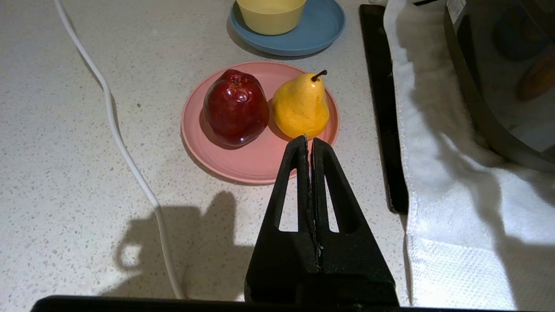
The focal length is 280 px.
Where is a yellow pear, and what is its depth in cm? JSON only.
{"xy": [299, 103], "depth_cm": 31.0}
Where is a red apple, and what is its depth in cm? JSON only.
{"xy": [236, 109], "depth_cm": 29.0}
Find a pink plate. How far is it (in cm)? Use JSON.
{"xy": [247, 164], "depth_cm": 33.5}
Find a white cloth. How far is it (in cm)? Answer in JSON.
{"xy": [480, 224], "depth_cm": 30.8}
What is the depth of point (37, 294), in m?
0.255
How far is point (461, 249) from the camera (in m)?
0.295
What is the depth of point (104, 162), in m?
0.330
